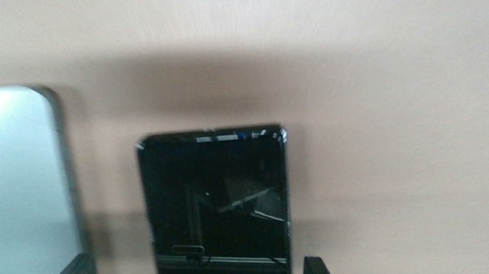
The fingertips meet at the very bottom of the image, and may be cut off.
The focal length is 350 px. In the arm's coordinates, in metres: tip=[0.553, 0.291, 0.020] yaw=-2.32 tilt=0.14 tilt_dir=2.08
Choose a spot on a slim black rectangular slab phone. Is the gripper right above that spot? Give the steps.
Slim black rectangular slab phone: pixel (216, 226)
Where the gripper would land: (204, 256)
Error right in the image ≈ 0.006 m
Error up in the image ≈ 0.017 m
Image right, in the arm's axes = (cos(yaw), sin(yaw)) = (cos(-2.32), sin(-2.32)) = (-0.681, -0.732)
Image up, in the arm's axes = (-sin(yaw), cos(yaw)) = (0.732, -0.681)
Move = error right × image right + error up × image up = 0.006 × (-0.681, -0.732) + 0.017 × (0.732, -0.681) = (0.008, -0.016) m
Goal = tip + move = (0.553, 0.291) + (0.008, -0.016) = (0.561, 0.275) m
Distance to move = √(0.008² + (-0.016)²) = 0.018 m
Lined up (within 0.02 m)? 0.018 < 0.02, so yes
